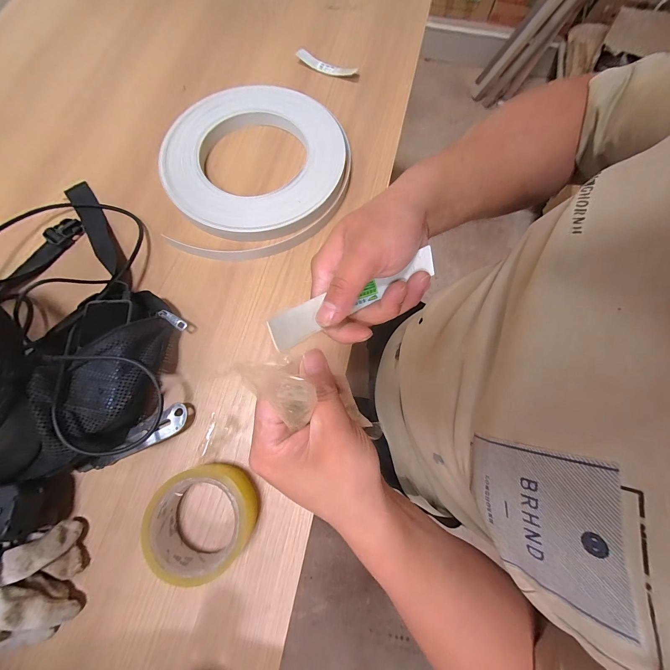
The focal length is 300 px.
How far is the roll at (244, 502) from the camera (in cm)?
31.0
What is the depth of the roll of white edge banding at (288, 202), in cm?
45.1
